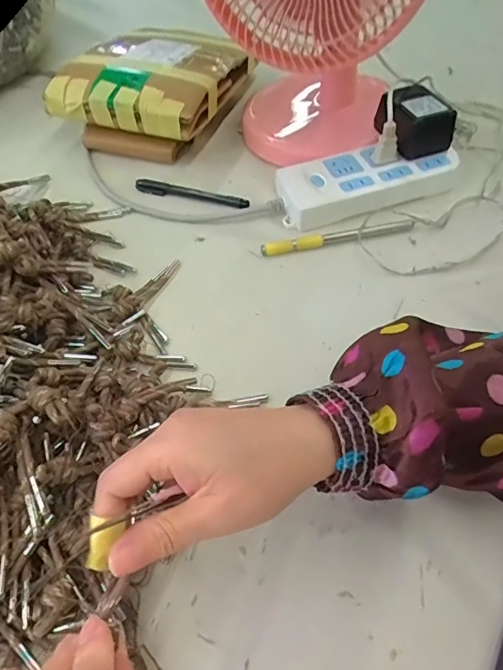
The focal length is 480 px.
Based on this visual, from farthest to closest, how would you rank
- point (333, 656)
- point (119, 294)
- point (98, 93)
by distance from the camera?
point (98, 93) > point (119, 294) > point (333, 656)

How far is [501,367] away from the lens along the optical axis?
277 mm

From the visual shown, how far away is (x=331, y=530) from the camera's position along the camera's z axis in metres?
0.311

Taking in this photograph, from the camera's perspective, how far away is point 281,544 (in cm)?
30.9

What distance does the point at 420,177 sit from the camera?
1.583ft

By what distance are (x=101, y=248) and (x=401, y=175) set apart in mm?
312

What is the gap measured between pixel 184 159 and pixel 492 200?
0.347 m

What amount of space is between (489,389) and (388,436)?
74 mm

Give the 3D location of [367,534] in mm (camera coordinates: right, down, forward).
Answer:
(75, 128, 308)

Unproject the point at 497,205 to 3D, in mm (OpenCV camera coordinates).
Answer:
(243, -128, 473)

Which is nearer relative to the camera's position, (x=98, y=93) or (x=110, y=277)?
(x=110, y=277)

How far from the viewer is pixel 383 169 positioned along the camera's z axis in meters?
0.490

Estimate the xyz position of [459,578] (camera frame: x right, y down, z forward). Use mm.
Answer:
(124, 145, 285)

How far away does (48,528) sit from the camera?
0.285m

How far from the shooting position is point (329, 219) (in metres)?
0.475

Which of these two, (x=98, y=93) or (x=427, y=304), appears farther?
(x=98, y=93)

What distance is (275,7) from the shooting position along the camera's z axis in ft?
1.561

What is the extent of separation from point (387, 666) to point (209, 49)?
0.670 m

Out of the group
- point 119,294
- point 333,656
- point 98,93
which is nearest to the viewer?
point 333,656

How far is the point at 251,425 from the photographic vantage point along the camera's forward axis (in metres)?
0.230

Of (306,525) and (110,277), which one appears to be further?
(110,277)

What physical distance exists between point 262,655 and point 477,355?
216 millimetres

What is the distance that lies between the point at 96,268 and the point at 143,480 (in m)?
0.290
